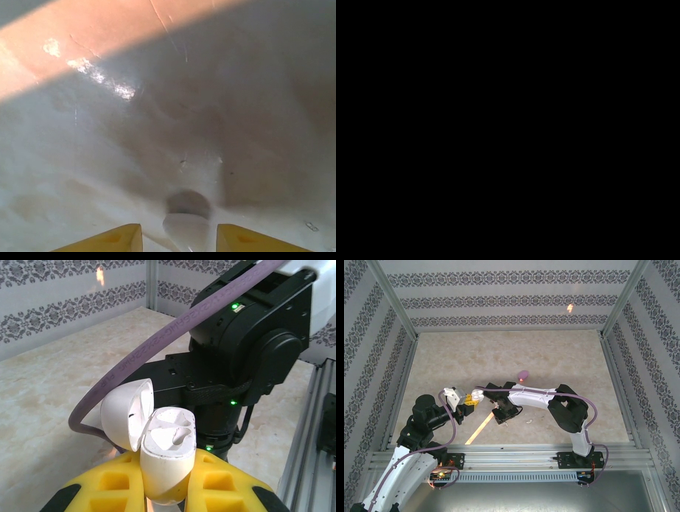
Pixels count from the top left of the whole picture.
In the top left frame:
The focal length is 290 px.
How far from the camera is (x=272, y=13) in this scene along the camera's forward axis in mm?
72

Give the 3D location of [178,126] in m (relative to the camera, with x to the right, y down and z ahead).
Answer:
(0.003, 0.000, 0.091)

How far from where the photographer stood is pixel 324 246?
0.334ft

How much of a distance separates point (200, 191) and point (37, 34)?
72mm

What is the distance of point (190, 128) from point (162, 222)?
4.2 cm

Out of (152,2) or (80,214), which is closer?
(152,2)

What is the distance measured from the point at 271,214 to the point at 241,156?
26 mm

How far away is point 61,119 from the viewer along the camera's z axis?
97 millimetres

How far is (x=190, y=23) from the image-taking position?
0.251 ft

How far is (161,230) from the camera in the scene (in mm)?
112

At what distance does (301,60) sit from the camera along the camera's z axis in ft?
0.248

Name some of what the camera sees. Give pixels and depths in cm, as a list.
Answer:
- tabletop (52,169): 10.8 cm
- whitish earbud (189,237): 10.6 cm

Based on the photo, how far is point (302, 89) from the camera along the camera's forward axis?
0.259 feet

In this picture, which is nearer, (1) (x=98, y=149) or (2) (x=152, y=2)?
(2) (x=152, y=2)

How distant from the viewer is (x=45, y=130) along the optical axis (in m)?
0.100

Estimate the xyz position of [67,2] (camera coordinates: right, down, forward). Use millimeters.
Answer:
(-27, -34, 80)

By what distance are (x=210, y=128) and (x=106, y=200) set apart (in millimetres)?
50
